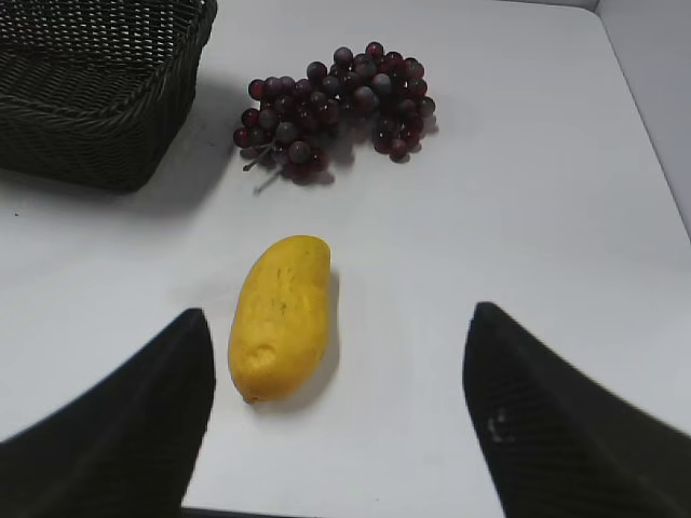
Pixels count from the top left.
how far forward along the gripper's axis is the mango at (279, 315) relative to the finger tips
A rough figure will do.
=> 7 in.
Does the mango at (279, 315) sit on the left-hand side of the gripper in this picture? Answer yes or no.
=> Yes.
